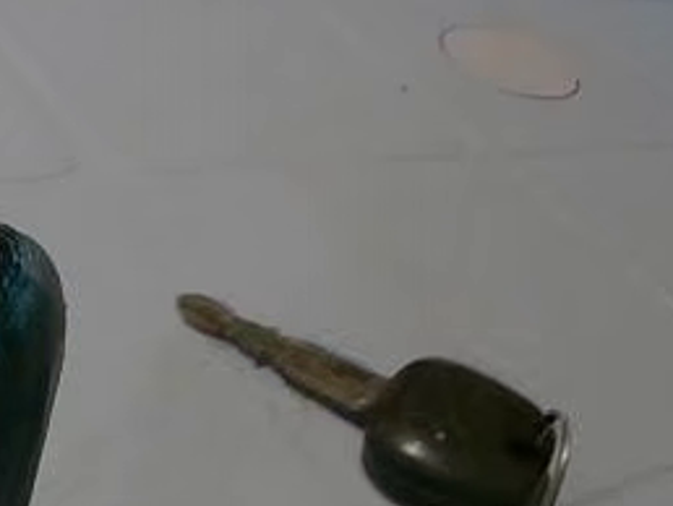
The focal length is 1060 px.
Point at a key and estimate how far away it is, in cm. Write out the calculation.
Pixel: (460, 449)
Edges: (184, 295), (546, 498)
Span in the image = √((546 − 184)² + (498 − 295)²) = 415 px
True span ≈ 7.6 cm
Distance = focal length × true span ÷ span in the image = 1060 × 7.6 ÷ 415 = 19.4 cm
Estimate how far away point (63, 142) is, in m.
0.234
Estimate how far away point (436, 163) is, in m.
0.275
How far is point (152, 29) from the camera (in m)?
0.286
